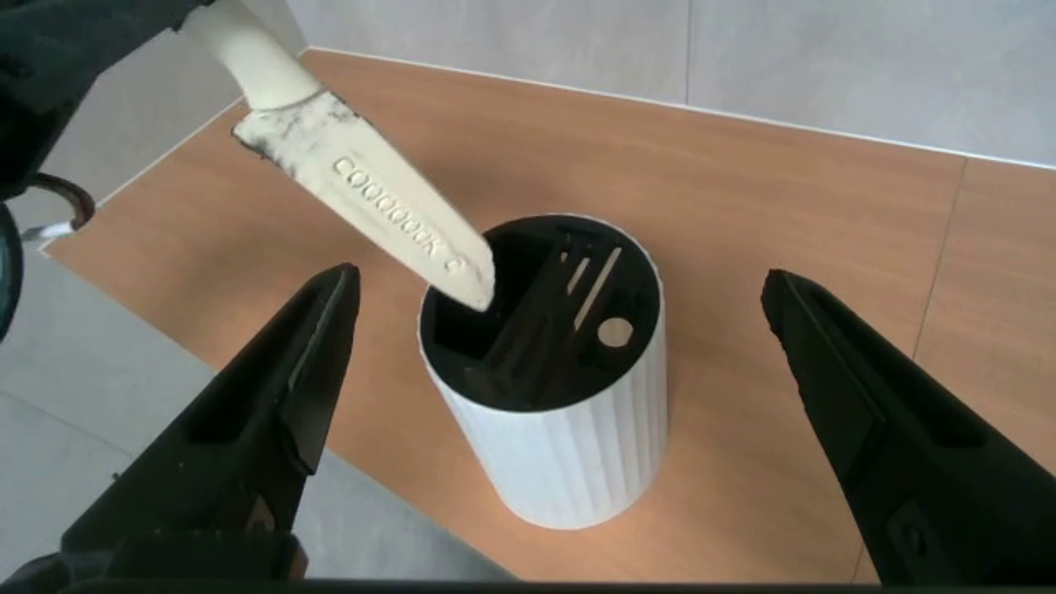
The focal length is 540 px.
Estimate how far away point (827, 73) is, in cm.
59.1
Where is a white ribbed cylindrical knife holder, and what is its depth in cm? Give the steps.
Position in the image: (570, 447)
Endpoints: (461, 425), (664, 309)
Size in the image = √((664 - 461)² + (425 - 309)²) = 234 px
Actual size ≈ 13.4 cm
Depth = focal length × actual size / size in the image = 540 × 13.4 / 234 = 30.9 cm
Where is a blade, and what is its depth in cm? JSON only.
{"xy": [314, 134], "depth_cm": 22.2}
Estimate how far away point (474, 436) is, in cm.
32.5
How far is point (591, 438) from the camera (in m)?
0.303
